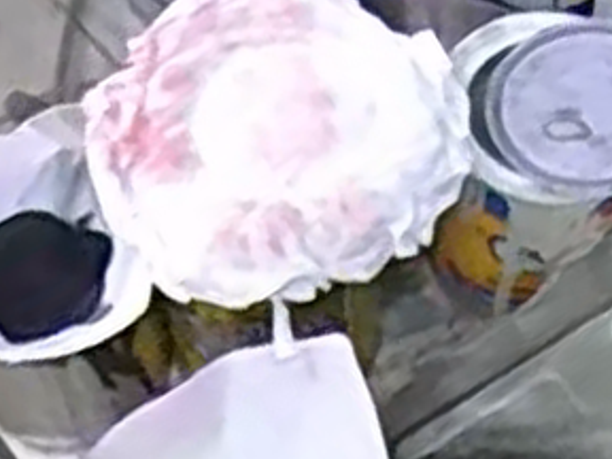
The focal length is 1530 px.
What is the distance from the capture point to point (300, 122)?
26.59 inches

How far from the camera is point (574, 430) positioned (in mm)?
757

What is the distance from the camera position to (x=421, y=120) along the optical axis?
684 millimetres

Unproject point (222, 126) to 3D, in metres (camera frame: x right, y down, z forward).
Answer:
(-0.037, -0.045, 0.675)

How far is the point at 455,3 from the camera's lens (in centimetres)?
84.9

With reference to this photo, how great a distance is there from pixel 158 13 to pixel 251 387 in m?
0.203

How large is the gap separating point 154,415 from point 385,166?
0.144 m

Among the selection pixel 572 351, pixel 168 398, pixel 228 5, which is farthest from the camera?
pixel 572 351

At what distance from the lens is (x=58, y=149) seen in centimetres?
73.8

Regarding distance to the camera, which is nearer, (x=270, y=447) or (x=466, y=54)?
(x=270, y=447)

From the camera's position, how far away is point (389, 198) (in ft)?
2.147

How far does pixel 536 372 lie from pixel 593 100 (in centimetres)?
15.9

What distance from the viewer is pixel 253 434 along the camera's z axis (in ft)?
2.176

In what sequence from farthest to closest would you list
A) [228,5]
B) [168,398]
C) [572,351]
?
[572,351] → [228,5] → [168,398]

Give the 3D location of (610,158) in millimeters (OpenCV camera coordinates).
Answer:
(138, -32, 684)

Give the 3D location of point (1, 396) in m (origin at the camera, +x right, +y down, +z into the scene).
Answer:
(-0.147, 0.080, 0.765)

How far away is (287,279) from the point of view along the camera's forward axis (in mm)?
640

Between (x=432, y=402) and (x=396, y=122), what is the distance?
156mm

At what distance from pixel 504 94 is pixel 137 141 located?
0.573 ft

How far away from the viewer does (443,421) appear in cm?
77.1

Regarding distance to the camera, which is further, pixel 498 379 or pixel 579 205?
pixel 498 379

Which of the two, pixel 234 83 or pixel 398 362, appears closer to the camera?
pixel 234 83

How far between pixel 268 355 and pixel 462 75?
167mm
